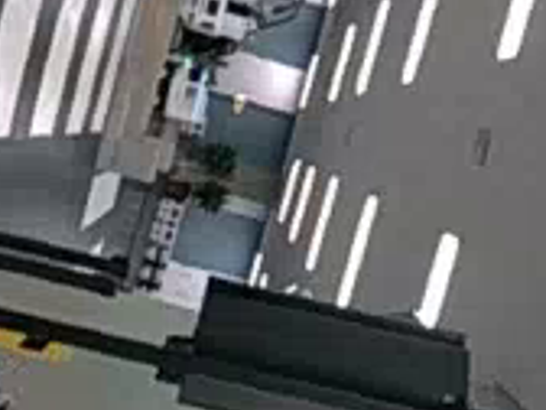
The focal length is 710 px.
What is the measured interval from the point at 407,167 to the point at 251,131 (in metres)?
6.12

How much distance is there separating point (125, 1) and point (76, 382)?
372.5 cm

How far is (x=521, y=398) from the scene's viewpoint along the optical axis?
3.05 metres

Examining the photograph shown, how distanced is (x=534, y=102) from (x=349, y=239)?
340.7cm

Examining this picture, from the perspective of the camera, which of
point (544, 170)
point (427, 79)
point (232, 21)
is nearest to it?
point (544, 170)

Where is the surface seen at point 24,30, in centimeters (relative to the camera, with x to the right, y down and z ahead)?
(-117.1, -82.2, 328.6)

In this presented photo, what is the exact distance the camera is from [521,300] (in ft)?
10.71

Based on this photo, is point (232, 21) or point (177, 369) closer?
point (177, 369)

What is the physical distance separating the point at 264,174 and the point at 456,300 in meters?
7.79

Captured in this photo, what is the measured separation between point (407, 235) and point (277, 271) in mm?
5136

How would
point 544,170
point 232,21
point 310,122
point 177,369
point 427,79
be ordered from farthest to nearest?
point 310,122 → point 232,21 → point 427,79 → point 544,170 → point 177,369

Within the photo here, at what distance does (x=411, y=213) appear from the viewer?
17.183ft

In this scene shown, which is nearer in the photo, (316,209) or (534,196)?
(534,196)

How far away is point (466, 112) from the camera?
4634 millimetres

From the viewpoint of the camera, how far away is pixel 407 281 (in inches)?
195.76

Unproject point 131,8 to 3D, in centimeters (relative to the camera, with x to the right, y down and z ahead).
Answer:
(-115.2, -160.8, 569.4)

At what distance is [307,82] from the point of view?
11533 mm

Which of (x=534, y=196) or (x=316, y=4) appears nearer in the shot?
(x=534, y=196)

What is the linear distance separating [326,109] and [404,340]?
859.6 cm

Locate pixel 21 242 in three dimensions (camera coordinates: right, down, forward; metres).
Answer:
(-0.915, 0.135, 2.555)

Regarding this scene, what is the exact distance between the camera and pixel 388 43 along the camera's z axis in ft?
24.47

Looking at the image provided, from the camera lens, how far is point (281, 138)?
11599 mm

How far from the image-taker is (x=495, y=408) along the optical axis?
2968mm
